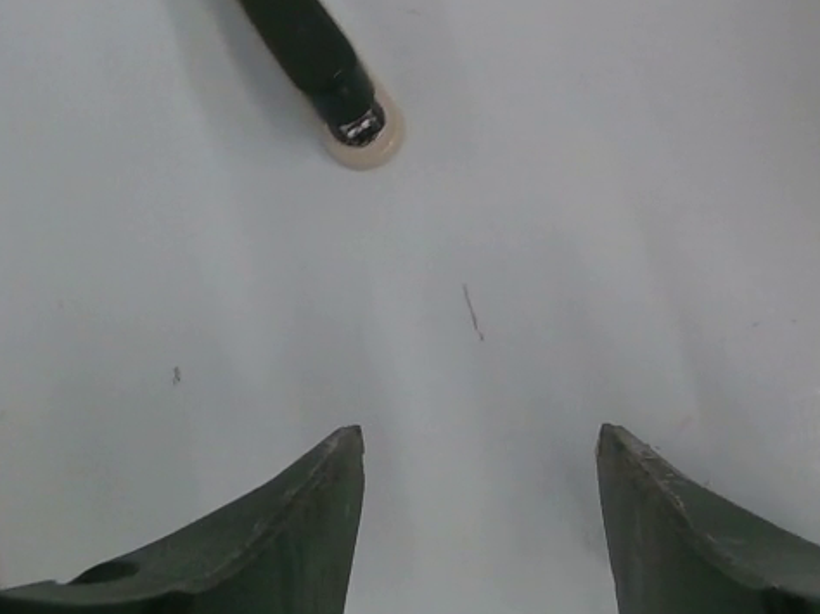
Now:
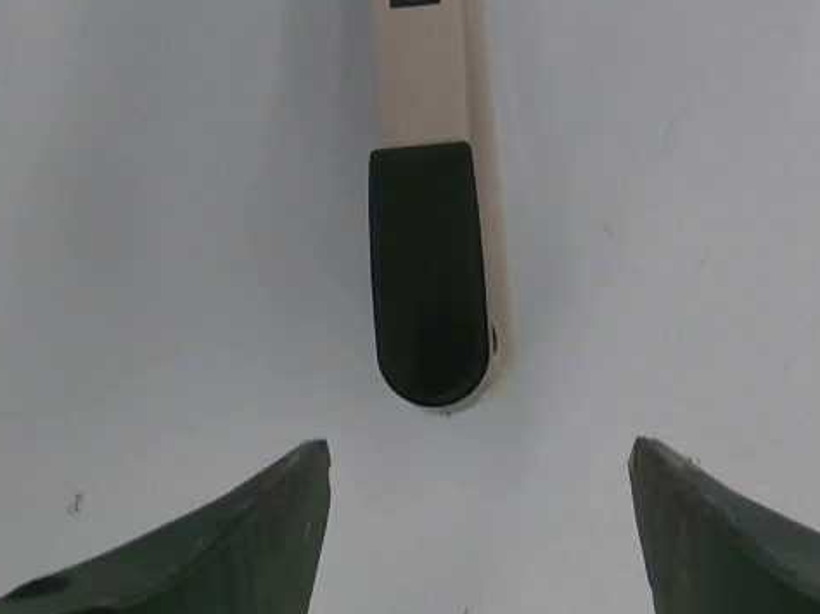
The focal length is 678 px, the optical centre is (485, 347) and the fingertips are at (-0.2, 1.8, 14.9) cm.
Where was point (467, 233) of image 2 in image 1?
[316, 8]
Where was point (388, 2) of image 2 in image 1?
out of view
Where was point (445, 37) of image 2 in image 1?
out of view
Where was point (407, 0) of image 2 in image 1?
out of view
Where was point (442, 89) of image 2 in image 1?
out of view
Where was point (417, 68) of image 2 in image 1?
out of view
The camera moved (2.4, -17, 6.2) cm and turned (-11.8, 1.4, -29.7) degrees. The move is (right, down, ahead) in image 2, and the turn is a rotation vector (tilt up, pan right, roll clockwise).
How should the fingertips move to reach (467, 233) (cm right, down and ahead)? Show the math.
In image 1: (316, 8)
Lens distortion: small
Corrected for the turn = (316, 8) rotated by (11.8, -1.4, 29.7) degrees = (532, -239)
Disparity in y = -239 - 233 = -472 px
Pixels from centre = -239 - 347 = -586 px
Depth = (focal length * move down - pixels from centre * move ahead) / disparity = (678 * (-17) - (-586) * 6.2) / (-472) = (-11526 - (-3633.2)) / (-472) = -7892.8 / (-472) = 16.7 cm
Right of the camera = (x - centre x) * depth / focal length = (467 - 485) * 16.7 / 678 = -0.4 cm
Down from the camera = (y - centre y) * depth / focal length = (233 - 347) * 16.7 / 678 = -2.8 cm
Offset = (right, down, depth) - fingertips = (-0.4, -2.8, 16.7) - (-0.2, 1.8, 14.9) = (-0.2, -4.6, 1.8) cm
Is that point where the fingertips would close? no
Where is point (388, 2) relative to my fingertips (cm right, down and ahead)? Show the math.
In image 1: out of view, so can't triangulate
Depth by eye: about 15.9 cm
Right of the camera = (x - centre x) * depth / focal length = (388 - 485) * 15.9 / 678 = -2.3 cm
Down from the camera = (y - centre y) * depth / focal length = (2 - 347) * 15.9 / 678 = -8.1 cm
Offset = (right, down, depth) - fingertips = (-2.3, -8.1, 15.9) - (-0.2, 1.8, 14.9) = (-2.1, -9.9, 1.0) cm
Is that point where the fingertips would close? no
